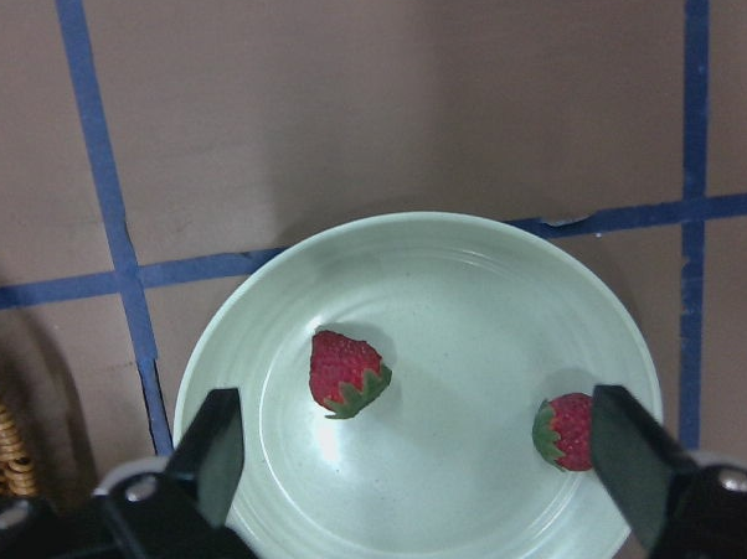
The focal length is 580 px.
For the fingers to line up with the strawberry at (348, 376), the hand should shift 0.02m to the left.
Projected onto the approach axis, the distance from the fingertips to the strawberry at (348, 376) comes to 0.06m.
